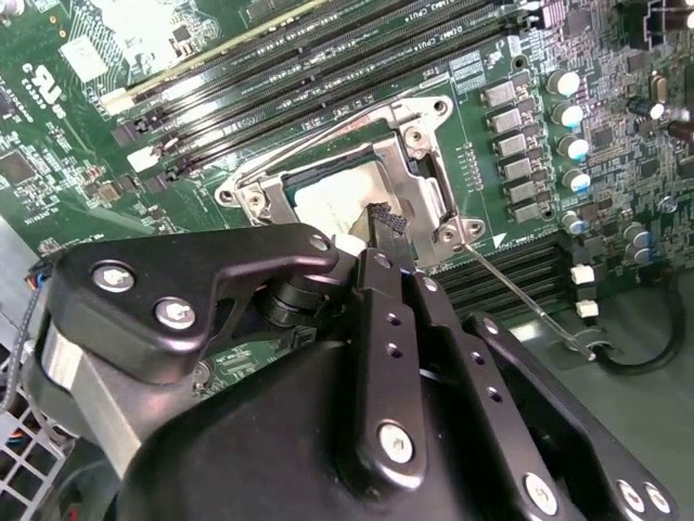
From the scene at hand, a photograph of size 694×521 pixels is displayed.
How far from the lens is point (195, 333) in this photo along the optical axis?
0.235 feet

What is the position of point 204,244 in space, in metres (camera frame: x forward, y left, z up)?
(0.093, 0.030, 0.003)

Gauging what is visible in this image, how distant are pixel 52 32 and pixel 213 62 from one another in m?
0.057

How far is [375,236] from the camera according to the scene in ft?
0.477

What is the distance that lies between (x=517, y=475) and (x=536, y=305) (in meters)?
0.155

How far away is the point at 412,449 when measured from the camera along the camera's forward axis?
0.065 metres

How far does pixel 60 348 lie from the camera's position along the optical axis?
0.237 feet

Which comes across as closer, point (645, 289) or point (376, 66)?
point (376, 66)

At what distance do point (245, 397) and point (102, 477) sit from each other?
9.85 inches

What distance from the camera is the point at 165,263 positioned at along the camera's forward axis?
8.2cm

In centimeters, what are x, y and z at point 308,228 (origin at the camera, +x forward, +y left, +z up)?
(12.0, 1.0, 0.8)

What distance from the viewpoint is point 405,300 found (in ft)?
0.406

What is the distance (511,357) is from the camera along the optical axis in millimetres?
112

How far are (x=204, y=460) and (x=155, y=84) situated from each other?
0.143 meters

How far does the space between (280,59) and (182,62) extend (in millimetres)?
36

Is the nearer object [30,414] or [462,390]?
[462,390]

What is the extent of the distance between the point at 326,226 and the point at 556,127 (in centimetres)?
10.0

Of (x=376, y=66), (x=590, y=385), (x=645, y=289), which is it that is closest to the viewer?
(x=376, y=66)

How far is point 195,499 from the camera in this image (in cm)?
5.1

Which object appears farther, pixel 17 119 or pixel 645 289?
pixel 645 289

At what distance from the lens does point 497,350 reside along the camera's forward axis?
113 mm

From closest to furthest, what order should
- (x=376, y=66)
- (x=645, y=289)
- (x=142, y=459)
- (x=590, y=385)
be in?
(x=142, y=459) < (x=376, y=66) < (x=590, y=385) < (x=645, y=289)

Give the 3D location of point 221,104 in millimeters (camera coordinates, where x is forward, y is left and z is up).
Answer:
(160, 46, 57)
